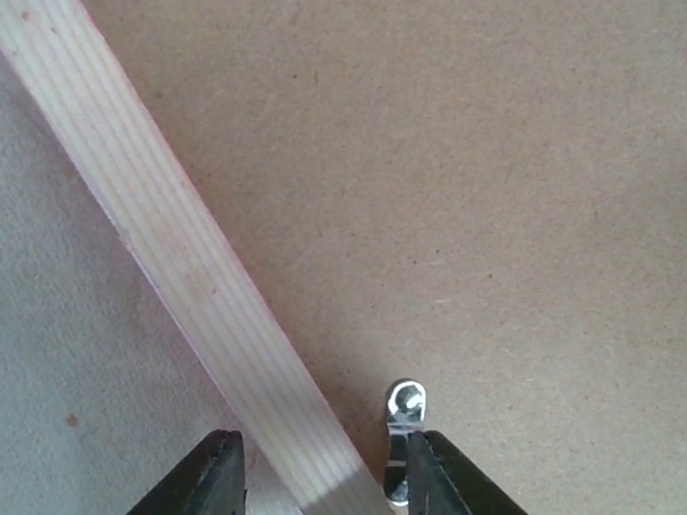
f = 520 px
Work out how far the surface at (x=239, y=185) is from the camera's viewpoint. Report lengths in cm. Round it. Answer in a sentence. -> Along the camera's viewing axis, the surface at (x=239, y=185) is 10 cm out.
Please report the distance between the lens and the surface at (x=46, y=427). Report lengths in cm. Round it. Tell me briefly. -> The camera depth at the surface at (x=46, y=427) is 9 cm.
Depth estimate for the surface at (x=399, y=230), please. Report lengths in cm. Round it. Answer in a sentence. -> The surface at (x=399, y=230) has a depth from the camera of 11 cm.
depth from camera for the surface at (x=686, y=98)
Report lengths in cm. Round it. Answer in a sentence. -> Measured from the camera, the surface at (x=686, y=98) is 12 cm away.
